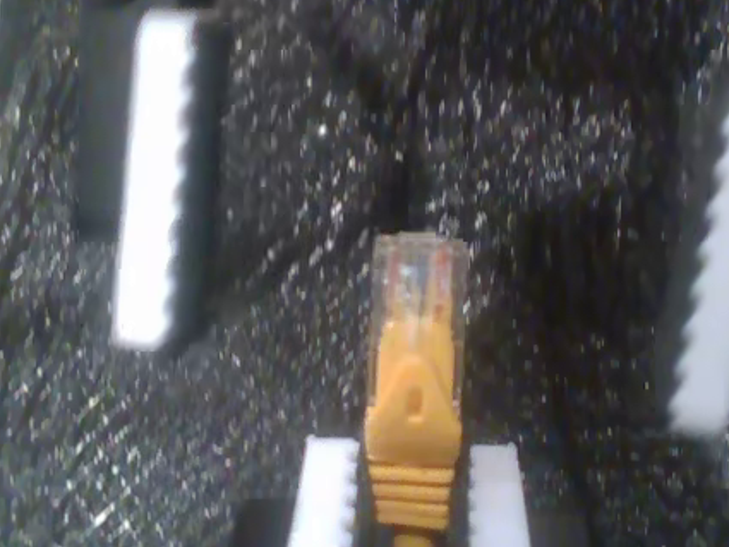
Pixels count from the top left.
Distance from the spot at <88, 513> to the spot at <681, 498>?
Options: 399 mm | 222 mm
222 mm
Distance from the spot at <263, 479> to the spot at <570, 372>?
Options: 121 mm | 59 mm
121 mm
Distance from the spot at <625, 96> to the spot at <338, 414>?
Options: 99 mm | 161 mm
161 mm
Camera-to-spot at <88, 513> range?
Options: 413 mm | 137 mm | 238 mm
413 mm
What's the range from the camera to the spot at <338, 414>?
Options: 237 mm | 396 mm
396 mm
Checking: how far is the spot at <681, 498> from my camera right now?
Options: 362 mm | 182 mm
362 mm
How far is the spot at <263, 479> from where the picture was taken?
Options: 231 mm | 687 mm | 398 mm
398 mm
